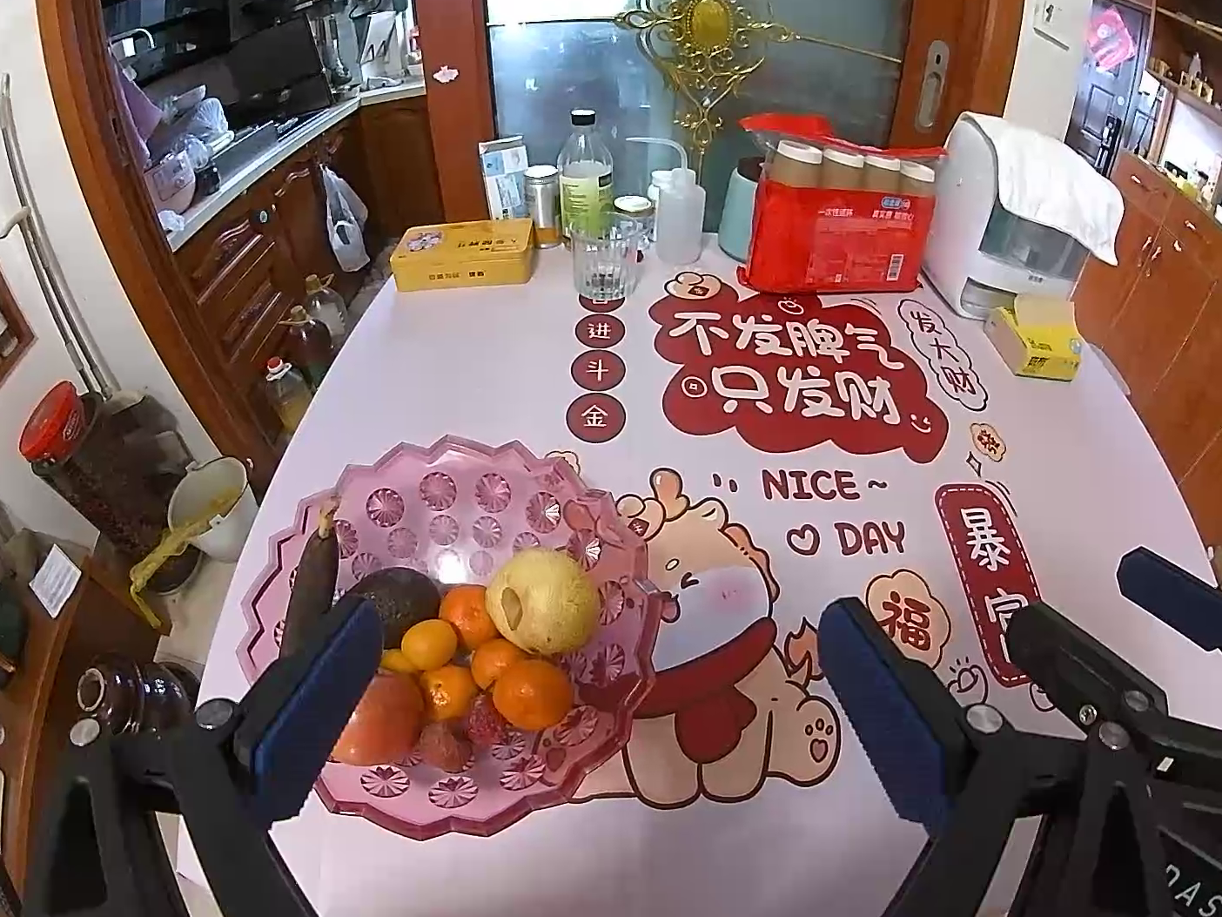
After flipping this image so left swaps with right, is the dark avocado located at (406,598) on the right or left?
Right.

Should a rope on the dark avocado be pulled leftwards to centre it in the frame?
No.

